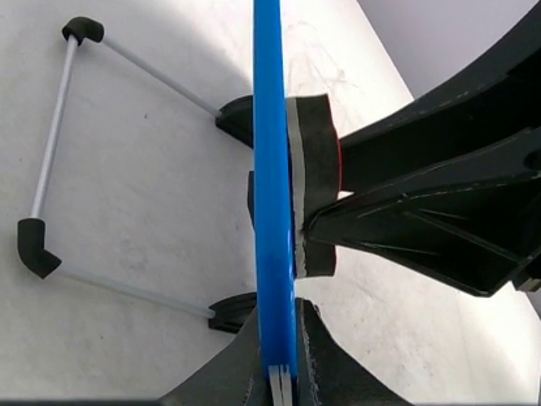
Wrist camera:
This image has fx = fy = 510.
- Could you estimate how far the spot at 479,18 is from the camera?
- About 710 millimetres from the camera.
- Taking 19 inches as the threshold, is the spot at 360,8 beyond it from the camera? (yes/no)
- Yes.
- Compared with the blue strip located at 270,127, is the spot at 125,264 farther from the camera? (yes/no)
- Yes.
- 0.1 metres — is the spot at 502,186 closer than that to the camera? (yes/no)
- No.
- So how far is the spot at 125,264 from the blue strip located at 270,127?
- ~176 millimetres
